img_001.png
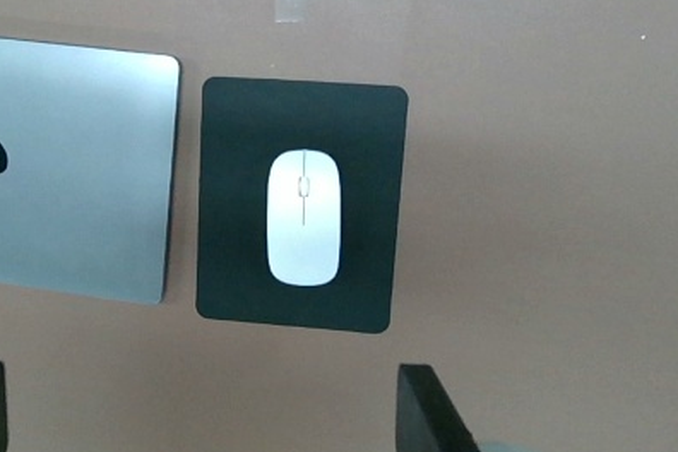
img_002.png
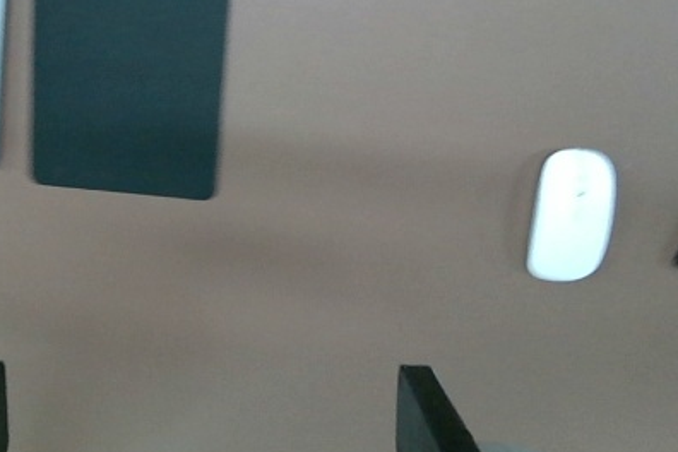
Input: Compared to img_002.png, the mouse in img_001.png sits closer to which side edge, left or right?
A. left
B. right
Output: A
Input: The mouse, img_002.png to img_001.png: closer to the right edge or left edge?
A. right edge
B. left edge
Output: B
